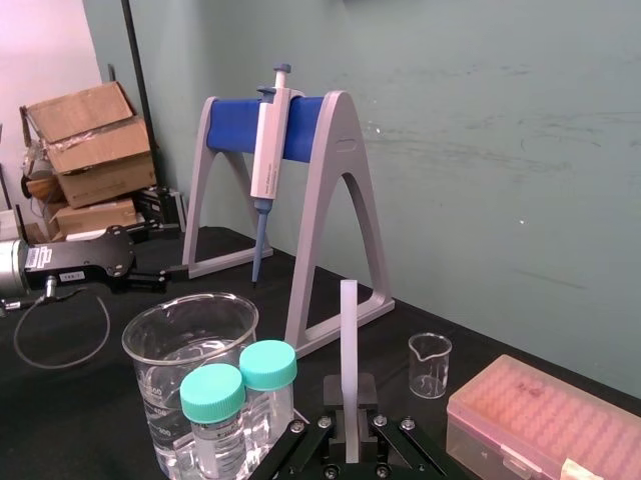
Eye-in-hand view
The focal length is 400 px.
Prompt: How far are the surface at (605,388) and the surface at (250,138) from each other? Answer in a sentence.
Response: The straight-line distance between the surface at (605,388) and the surface at (250,138) is 471 mm.

Prompt: What distance separates the surface at (605,388) from the camera? Answer in a sentence.
Response: The camera sees the surface at (605,388) at a depth of 367 mm.

Prompt: Depth comparison between the surface at (98,271) and the surface at (250,138): which is farther? Answer in a sentence.
Response: Of the surface at (98,271) and the surface at (250,138), the more remote from the camera is the surface at (250,138).

Prompt: Please tell me the depth of the surface at (235,411) as seen from the camera. Answer in a sentence.
Response: Measured from the camera, the surface at (235,411) is 212 mm away.

Prompt: Under 2000 mm from the camera, the surface at (410,295)?
Response: Yes.

Prompt: Estimate the distance between the camera and the surface at (6,204). Answer in a sentence.
Response: The range from the camera to the surface at (6,204) is 2181 mm.

